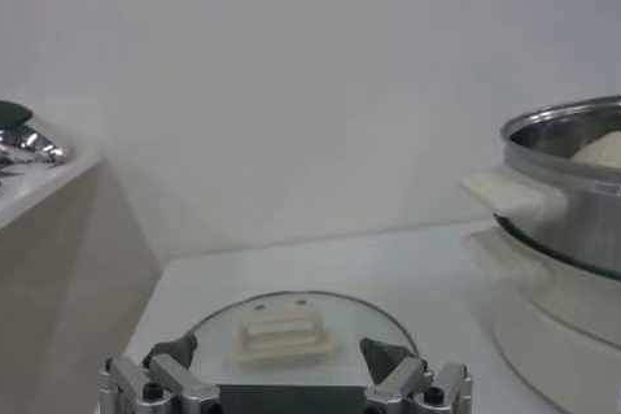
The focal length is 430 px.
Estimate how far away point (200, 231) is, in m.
0.742
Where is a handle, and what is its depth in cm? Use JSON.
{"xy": [517, 197], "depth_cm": 31.0}
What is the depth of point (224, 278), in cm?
66.1
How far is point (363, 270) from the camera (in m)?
0.618
